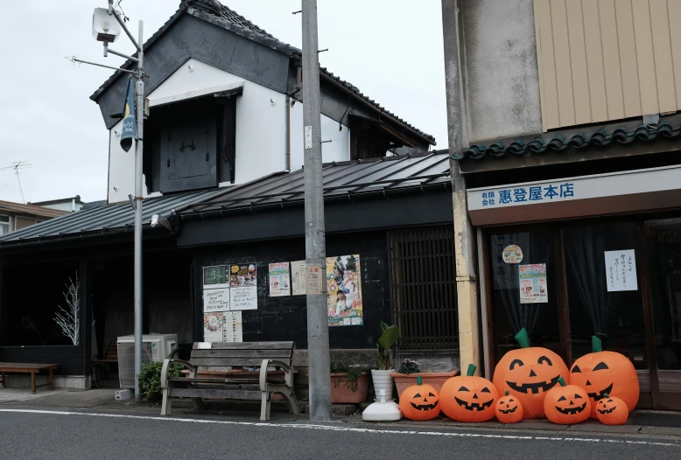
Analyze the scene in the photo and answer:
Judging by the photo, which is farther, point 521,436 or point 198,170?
point 198,170

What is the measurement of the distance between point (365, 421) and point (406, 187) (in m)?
3.41

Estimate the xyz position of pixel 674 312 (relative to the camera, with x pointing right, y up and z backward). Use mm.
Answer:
(4309, -1067, -8969)

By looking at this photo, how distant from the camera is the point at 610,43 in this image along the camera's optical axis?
9453 mm

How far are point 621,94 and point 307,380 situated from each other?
6196 mm

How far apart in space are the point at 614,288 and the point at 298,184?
5.87m

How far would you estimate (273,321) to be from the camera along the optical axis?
11.6 metres

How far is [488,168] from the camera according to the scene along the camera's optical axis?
9492 mm

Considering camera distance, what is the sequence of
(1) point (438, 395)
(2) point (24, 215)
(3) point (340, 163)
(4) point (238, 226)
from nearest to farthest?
(1) point (438, 395) → (4) point (238, 226) → (3) point (340, 163) → (2) point (24, 215)

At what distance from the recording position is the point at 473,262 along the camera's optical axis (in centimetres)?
988

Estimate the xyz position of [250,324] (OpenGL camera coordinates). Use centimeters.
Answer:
(-153, -162, -1183)

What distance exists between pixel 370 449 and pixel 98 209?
12593mm

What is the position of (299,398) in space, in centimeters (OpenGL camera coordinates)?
(-64, -264, -1091)

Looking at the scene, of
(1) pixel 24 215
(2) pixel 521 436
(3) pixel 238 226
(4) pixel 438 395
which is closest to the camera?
(2) pixel 521 436

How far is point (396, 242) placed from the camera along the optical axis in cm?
1052

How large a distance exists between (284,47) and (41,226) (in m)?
7.16

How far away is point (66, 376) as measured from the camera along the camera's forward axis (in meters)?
14.4

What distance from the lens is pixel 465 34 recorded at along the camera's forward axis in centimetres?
1044

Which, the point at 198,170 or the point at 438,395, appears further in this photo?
the point at 198,170

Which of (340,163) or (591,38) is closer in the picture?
(591,38)

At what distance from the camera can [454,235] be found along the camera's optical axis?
32.2 feet

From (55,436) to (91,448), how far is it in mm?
1139

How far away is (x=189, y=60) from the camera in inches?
668
